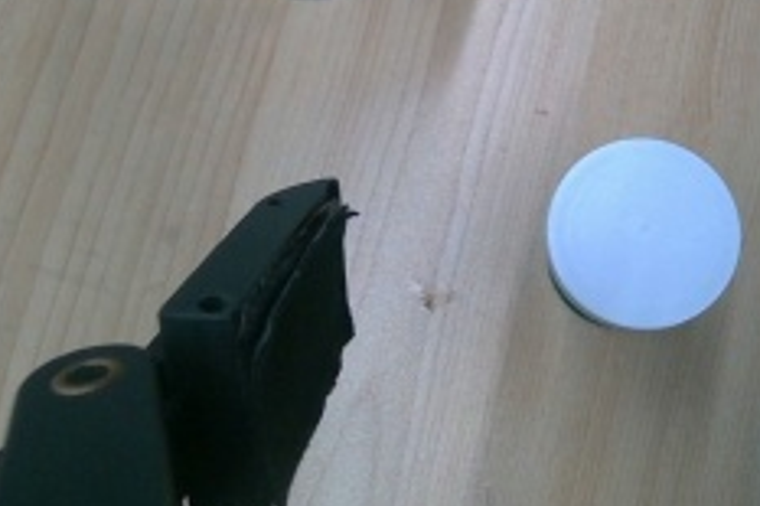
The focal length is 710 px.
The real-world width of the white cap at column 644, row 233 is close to 0.040 metres.
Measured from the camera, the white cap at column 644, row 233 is 0.147 metres away.
